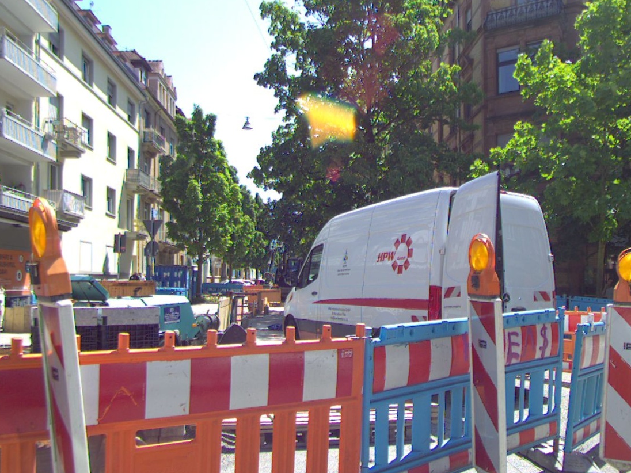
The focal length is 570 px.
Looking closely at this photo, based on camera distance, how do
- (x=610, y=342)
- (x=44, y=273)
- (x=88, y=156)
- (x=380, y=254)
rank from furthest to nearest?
1. (x=88, y=156)
2. (x=44, y=273)
3. (x=380, y=254)
4. (x=610, y=342)

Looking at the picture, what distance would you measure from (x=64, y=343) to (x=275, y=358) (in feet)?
19.3

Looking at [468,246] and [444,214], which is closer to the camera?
[468,246]

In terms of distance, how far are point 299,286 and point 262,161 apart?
1458 cm

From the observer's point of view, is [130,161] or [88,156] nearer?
[88,156]

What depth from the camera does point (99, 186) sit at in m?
34.8

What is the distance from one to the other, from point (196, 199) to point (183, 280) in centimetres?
500

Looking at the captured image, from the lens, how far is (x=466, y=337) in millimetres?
3907

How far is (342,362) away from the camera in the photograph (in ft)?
32.5

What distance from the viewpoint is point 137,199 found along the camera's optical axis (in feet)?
141

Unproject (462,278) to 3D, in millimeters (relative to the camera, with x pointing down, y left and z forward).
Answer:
(473, -1706, 6610)

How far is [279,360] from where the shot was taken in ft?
33.0

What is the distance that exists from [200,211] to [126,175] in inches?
223

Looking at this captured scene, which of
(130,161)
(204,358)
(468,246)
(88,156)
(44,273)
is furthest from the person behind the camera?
(130,161)

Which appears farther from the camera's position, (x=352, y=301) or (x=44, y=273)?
(x=44, y=273)

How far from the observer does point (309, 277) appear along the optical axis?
35.7 feet

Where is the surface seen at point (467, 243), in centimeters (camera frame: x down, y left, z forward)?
(8, -176, 661)

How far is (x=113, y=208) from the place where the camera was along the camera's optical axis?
121ft

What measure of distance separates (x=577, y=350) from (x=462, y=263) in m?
2.26

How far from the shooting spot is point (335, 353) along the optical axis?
11.1 m

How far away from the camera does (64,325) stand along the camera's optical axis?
4.74 metres

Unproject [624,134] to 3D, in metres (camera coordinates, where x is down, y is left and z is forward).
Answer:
(-2.52, -7.95, 14.95)

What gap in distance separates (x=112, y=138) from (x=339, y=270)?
31384 millimetres
